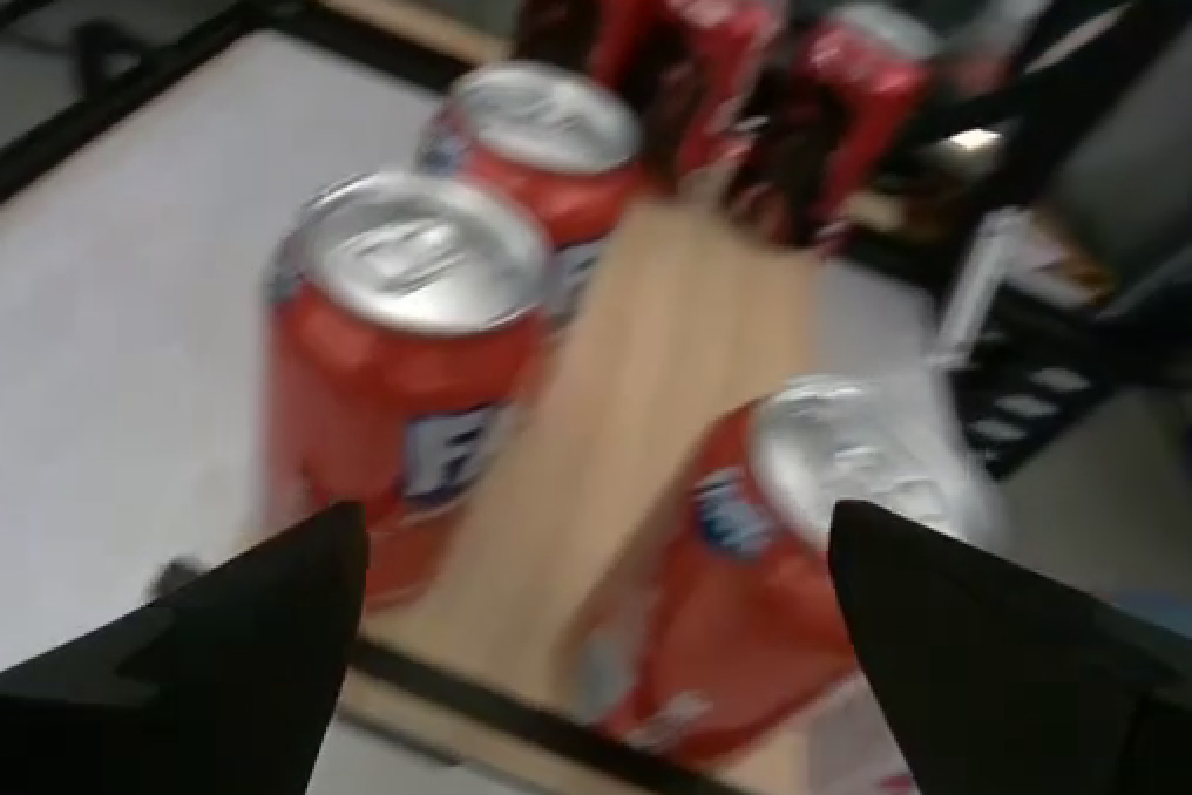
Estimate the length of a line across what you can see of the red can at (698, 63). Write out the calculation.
Actual span ~ 5.8 cm
Edge pixels: (646, 38), (747, 88)
Span in the image = sqrt((747 - 646)**2 + (88 - 38)**2) = 113 px
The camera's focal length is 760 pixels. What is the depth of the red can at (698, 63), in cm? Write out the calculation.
Distance = focal length * actual span / span in the image = 760 * 5.8 / 113 = 39.0 cm
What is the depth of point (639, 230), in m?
0.42
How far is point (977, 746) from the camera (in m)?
0.07
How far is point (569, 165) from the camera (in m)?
0.21
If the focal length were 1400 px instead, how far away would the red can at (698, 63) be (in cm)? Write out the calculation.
Distance = focal length * actual span / span in the image = 1400 * 5.8 / 113 = 71.9 cm
